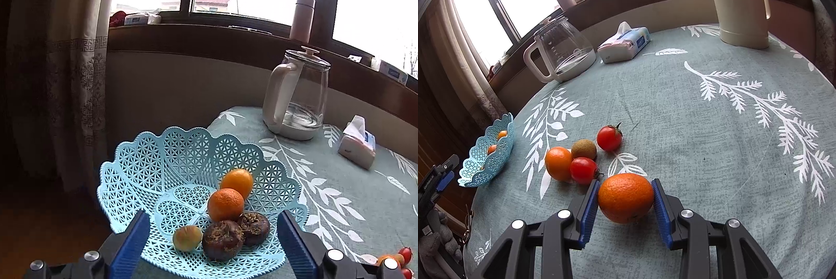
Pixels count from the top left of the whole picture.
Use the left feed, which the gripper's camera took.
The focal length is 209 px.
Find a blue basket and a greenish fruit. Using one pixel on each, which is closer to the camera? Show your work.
Blue basket: pixel (180, 154), depth ≈ 29.0 cm
Greenish fruit: pixel (187, 238), depth ≈ 18.1 cm
Compare the depths: 18.1 < 29.0
Closer: greenish fruit
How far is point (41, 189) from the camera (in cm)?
106.3
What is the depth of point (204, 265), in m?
0.173
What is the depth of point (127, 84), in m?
0.797
